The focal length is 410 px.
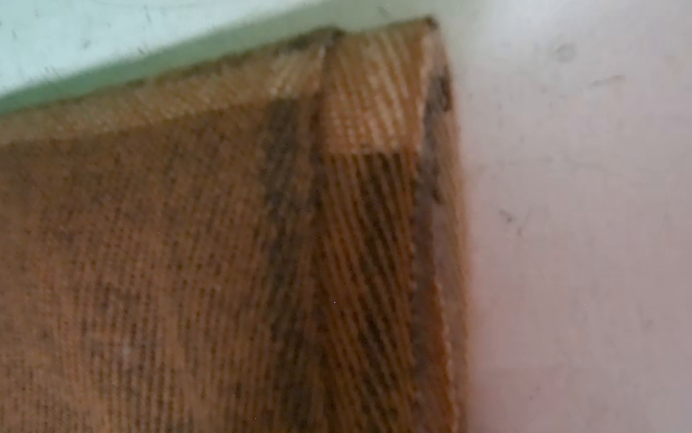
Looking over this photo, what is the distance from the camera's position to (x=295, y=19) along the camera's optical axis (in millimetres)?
103

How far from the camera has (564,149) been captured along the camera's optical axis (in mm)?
83

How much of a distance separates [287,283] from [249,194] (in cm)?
1.7

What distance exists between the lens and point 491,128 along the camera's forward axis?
0.088 meters

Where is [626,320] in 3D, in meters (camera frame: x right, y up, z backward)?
(0.058, -0.020, -0.079)

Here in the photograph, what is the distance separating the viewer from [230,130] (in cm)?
8.2

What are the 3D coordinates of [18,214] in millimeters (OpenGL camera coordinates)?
(-77, 0, -103)

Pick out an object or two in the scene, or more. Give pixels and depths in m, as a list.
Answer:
- scarf (123,280): 0.092 m

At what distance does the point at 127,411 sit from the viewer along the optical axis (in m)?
0.092

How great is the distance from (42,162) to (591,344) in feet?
0.422

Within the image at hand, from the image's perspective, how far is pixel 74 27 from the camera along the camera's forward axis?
0.423ft

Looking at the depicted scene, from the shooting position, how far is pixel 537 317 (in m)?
0.086

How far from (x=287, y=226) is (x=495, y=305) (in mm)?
49

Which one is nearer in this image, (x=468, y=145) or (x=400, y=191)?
(x=400, y=191)

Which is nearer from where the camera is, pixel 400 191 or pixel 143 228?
pixel 400 191

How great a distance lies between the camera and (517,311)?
0.087 m

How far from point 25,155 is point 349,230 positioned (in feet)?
0.273
